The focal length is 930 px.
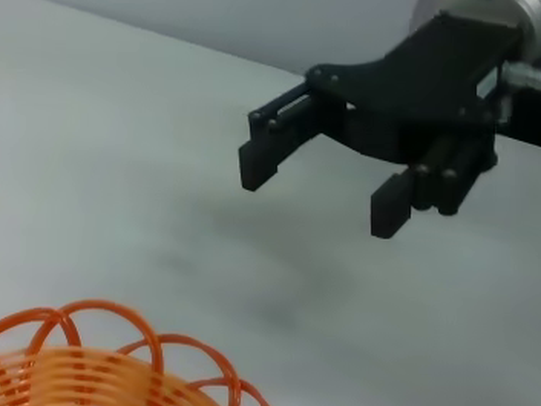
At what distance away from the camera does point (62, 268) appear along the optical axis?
0.451 m

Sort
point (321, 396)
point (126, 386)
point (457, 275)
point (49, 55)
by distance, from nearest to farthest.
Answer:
point (126, 386), point (321, 396), point (457, 275), point (49, 55)

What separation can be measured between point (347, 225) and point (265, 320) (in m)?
0.140

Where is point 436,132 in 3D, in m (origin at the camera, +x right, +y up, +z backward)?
(0.061, 0.026, -0.350)

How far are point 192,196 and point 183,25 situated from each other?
363 mm

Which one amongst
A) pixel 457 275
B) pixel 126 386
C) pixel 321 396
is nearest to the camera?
pixel 126 386

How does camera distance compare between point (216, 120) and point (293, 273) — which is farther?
point (216, 120)

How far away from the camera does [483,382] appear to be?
18.01 inches

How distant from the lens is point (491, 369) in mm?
470

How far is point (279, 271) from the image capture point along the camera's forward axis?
1.656 ft

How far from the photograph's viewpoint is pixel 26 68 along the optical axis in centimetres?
69.9

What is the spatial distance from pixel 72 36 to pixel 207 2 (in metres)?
0.139

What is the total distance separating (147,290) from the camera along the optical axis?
0.454 m

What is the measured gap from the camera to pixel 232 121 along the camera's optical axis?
698 millimetres

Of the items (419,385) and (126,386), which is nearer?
(126,386)

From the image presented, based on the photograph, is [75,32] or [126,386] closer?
[126,386]

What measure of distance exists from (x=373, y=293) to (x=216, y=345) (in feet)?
0.385

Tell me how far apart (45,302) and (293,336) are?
0.390 feet

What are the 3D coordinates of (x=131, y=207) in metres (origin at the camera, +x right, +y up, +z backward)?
(-0.080, -0.003, -0.530)

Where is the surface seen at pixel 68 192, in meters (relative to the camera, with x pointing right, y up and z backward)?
(-0.115, 0.006, -0.526)

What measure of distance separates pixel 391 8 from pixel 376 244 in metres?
0.340

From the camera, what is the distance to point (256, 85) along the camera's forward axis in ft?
2.608

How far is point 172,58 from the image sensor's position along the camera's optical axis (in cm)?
80.7
